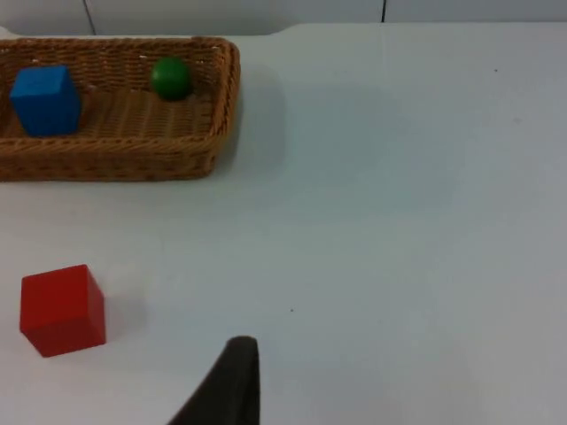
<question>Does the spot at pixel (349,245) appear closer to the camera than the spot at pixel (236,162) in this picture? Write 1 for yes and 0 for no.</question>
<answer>1</answer>
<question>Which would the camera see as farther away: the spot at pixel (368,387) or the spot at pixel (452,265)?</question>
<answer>The spot at pixel (452,265)</answer>
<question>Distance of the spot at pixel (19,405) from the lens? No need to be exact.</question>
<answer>16 inches</answer>
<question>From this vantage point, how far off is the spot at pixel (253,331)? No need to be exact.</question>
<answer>17 inches</answer>
